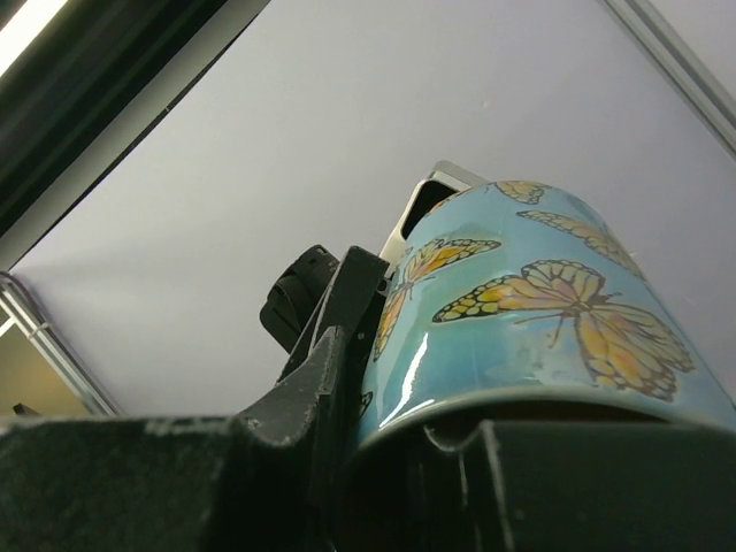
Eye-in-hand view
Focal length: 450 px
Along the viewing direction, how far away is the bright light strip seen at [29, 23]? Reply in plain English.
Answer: The bright light strip seen at [29, 23] sits 154.9 cm from the camera.
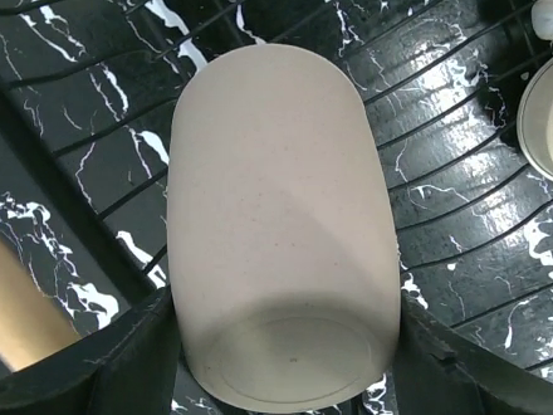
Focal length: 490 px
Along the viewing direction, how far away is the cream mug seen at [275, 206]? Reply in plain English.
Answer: The cream mug seen at [275, 206] sits 11.5 cm from the camera.
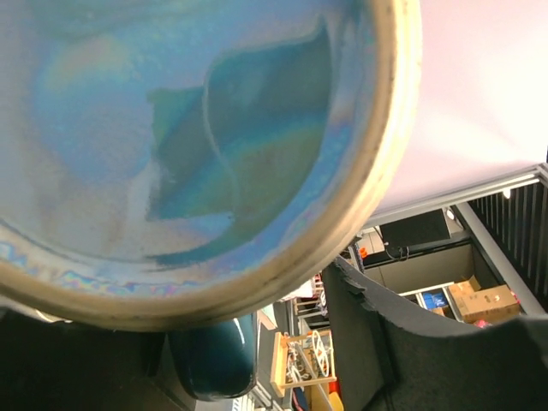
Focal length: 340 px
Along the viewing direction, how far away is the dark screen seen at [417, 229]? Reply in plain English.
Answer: The dark screen seen at [417, 229] sits 102.6 cm from the camera.
